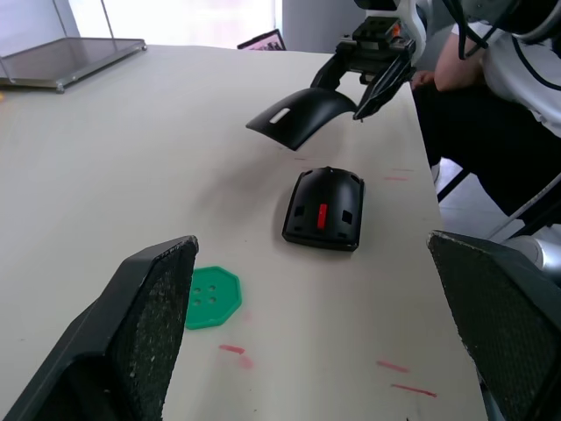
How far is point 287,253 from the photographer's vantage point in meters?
0.264

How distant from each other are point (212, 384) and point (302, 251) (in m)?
0.116

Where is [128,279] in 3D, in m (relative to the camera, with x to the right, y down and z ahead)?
(-0.031, 0.014, 0.069)

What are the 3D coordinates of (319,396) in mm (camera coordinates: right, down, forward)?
(20, 96, 176)

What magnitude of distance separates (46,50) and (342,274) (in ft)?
2.863

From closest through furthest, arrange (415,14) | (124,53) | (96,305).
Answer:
(96,305), (415,14), (124,53)

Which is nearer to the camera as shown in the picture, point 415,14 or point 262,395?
point 262,395

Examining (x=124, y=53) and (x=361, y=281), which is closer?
(x=361, y=281)

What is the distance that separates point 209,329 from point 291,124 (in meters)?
0.173

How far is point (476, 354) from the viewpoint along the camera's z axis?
80mm

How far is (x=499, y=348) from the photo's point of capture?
7.2cm

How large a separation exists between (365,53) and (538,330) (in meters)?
0.321

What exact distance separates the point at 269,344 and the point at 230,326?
1.05 inches

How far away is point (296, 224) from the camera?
25.7 cm

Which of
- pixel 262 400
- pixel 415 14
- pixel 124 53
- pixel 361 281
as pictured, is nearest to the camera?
pixel 262 400

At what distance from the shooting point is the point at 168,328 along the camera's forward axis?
0.078 meters

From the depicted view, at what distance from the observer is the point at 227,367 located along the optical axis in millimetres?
189

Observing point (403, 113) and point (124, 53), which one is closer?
point (403, 113)

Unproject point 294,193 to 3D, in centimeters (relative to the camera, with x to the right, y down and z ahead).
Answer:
(1.1, -1.3, 28.6)

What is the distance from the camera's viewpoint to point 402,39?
312mm

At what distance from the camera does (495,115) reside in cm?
88.8

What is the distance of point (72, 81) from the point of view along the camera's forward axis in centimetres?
62.1

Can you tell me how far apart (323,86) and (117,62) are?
0.614 m
